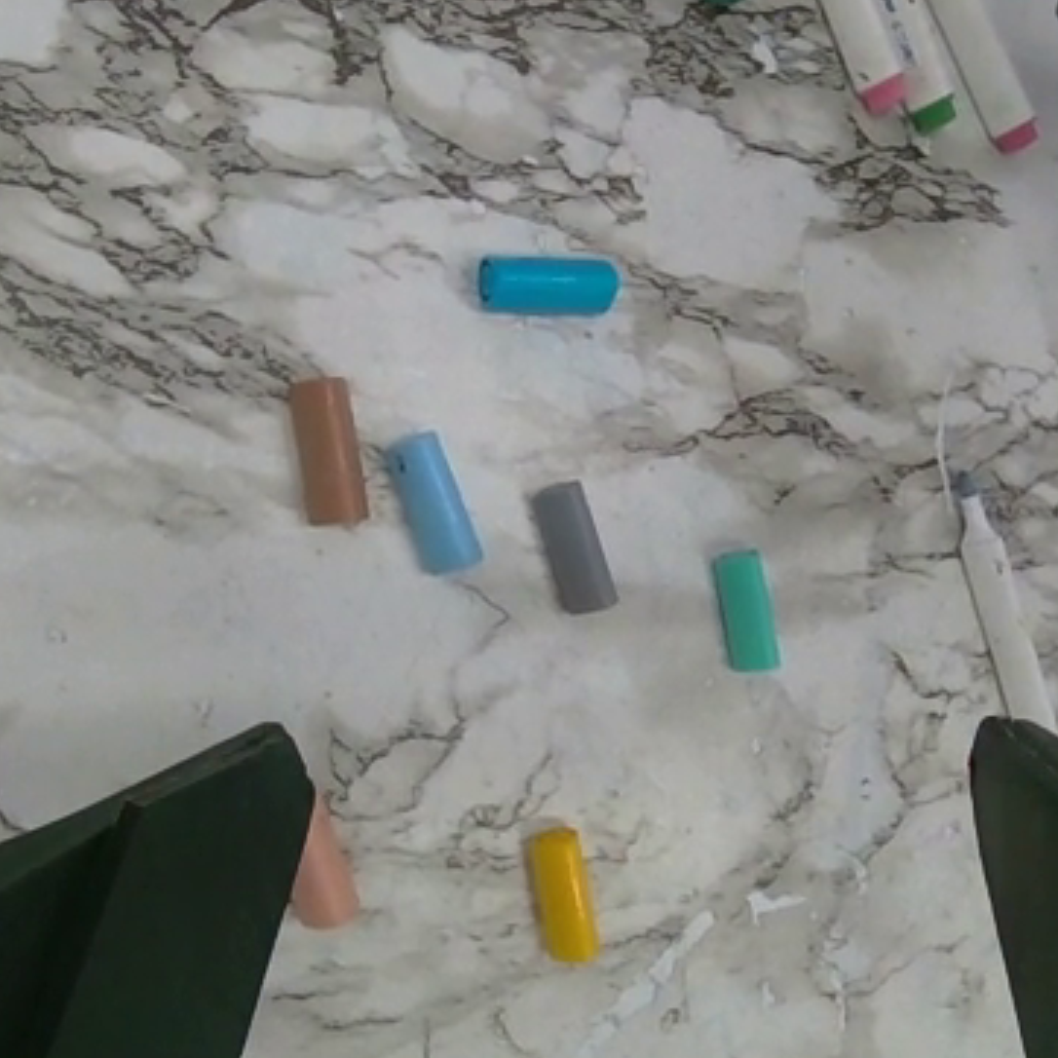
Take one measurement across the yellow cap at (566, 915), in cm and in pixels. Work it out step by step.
True size ≈ 3.3 cm
Edge pixels: (549, 832), (577, 963)
Size in the image = sqrt((577 - 549)^2 + (963 - 832)^2) = 134 px
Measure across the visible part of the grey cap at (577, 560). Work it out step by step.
True size ≈ 3.0 cm
Edge pixels: (556, 487), (592, 611)
Size in the image = sqrt((592 - 556)^2 + (611 - 487)^2) = 129 px
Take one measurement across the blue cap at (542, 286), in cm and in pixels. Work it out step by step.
True size ≈ 3.3 cm
Edge pixels: (477, 286), (618, 286)
Size in the image = 618 - 477 = 141 px
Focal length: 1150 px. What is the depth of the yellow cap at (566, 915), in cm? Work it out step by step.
Depth = focal length * true size / size in the image = 1150 * 3.3 / 134 = 28.3 cm
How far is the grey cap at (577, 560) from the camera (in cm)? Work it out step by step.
Depth = focal length * true size / size in the image = 1150 * 3.0 / 129 = 26.7 cm
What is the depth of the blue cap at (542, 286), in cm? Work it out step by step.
Depth = focal length * true size / size in the image = 1150 * 3.3 / 141 = 26.9 cm
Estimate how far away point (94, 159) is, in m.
0.220
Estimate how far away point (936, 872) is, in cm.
34.3
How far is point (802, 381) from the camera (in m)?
0.307
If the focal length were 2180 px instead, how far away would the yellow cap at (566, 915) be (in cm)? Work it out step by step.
Depth = focal length * true size / size in the image = 2180 * 3.3 / 134 = 53.7 cm
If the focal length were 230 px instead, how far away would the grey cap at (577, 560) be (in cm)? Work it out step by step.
Depth = focal length * true size / size in the image = 230 * 3.0 / 129 = 5.3 cm
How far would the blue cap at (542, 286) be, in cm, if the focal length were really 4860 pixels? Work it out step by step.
Depth = focal length * true size / size in the image = 4860 * 3.3 / 141 = 113.7 cm
